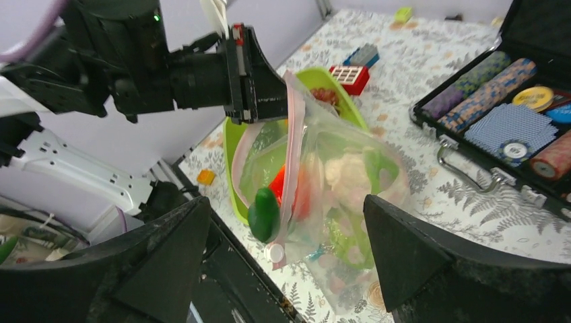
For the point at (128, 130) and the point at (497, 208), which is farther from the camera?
point at (128, 130)
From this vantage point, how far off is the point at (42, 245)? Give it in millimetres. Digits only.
771
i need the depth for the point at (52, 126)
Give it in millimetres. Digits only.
669
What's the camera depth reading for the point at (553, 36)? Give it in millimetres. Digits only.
476
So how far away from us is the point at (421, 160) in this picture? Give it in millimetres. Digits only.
515
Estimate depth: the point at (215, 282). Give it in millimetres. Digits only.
545
